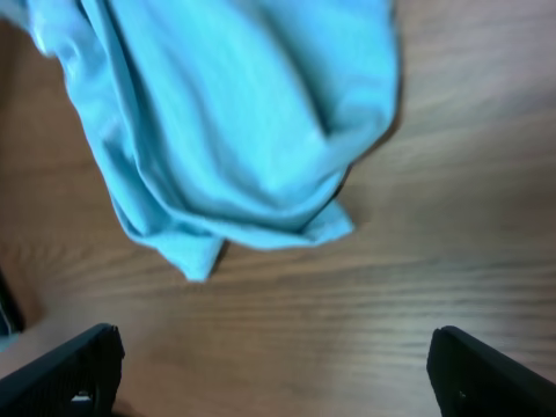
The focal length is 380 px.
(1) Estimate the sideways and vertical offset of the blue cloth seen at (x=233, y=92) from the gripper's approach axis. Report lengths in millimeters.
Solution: left: 28 millimeters; up: 38 millimeters
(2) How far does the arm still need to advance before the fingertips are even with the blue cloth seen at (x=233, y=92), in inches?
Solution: 7.0 inches
